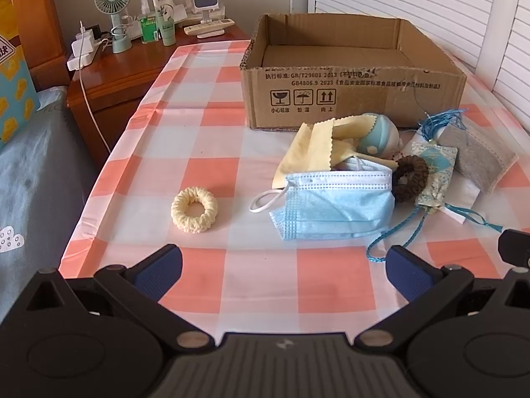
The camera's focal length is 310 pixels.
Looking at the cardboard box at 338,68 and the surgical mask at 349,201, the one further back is the cardboard box.
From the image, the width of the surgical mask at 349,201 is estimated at 2.1 inches.
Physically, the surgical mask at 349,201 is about 3.9 inches in length.
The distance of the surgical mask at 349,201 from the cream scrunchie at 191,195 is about 5.5 inches.
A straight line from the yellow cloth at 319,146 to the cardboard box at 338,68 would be 3.7 inches long.
